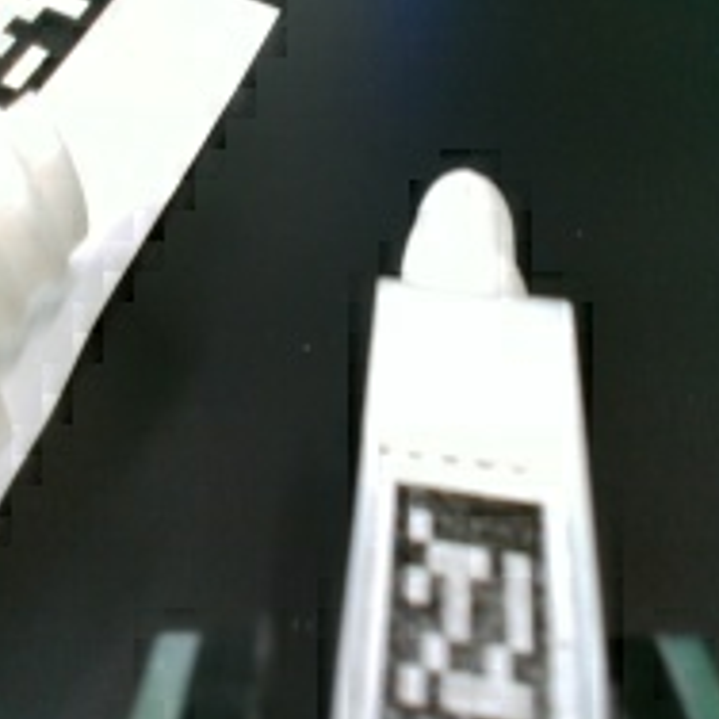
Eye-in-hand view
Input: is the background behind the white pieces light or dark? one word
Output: dark
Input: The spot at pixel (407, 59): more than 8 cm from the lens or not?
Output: yep
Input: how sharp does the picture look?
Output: a bit blurry and blocky
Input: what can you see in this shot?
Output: two white pieces with black and white tags, a white rounded thing on the left, and two greenish tips at the bottom edge, all against a dark background.
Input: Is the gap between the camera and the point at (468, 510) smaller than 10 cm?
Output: yep
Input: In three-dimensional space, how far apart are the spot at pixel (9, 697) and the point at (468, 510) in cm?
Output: Between the spot at pixel (9, 697) and the point at (468, 510), the distance is 7.9 cm.
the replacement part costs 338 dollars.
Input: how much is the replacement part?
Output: the replacement part costs 338 dollars.
